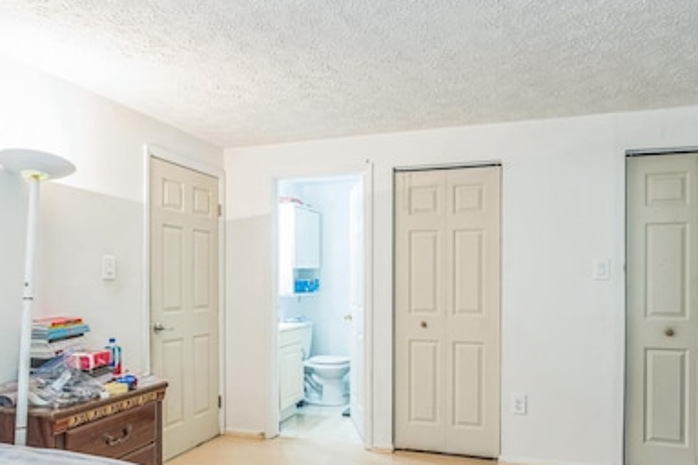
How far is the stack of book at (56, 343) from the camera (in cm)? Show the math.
Endpoints: (30, 353), (89, 325)
Actual span ≈ 30.5 cm
Apparent span = √((89 - 30)² + (353 - 325)²) = 65 px
Focal length ≈ 480 px
Depth = focal length · actual span / apparent span = 480 · 30.5 / 65 = 225.2 cm
